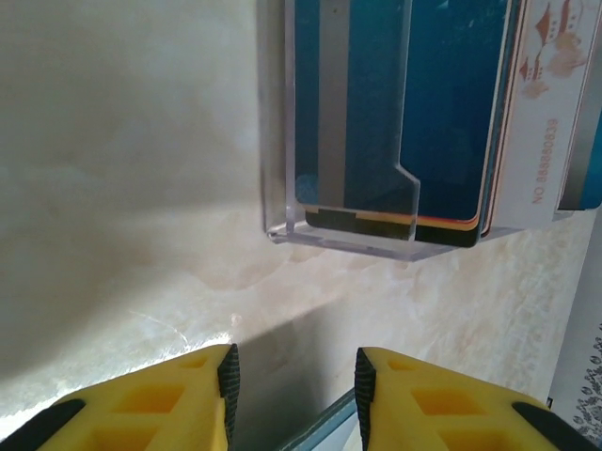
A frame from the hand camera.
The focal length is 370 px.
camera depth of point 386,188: 11cm.
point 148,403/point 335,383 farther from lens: Point 335,383.
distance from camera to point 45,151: 8cm.
